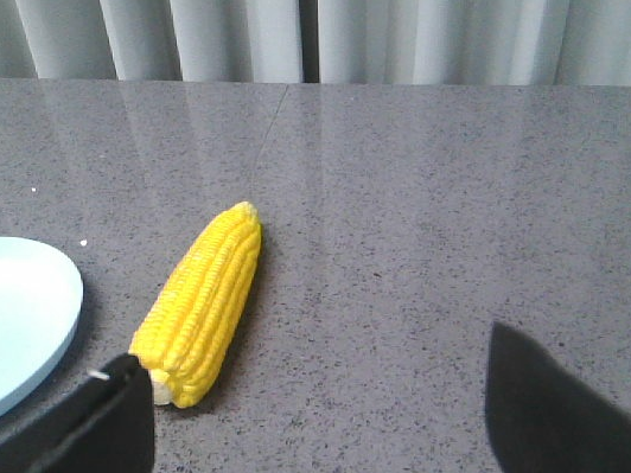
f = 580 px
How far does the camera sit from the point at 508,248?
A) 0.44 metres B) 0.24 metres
A
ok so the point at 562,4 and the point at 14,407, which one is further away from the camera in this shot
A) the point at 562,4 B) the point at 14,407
A
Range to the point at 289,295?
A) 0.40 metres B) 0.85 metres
A
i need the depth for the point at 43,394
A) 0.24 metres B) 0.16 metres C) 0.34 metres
C
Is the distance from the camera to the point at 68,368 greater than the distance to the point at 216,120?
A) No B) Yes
A
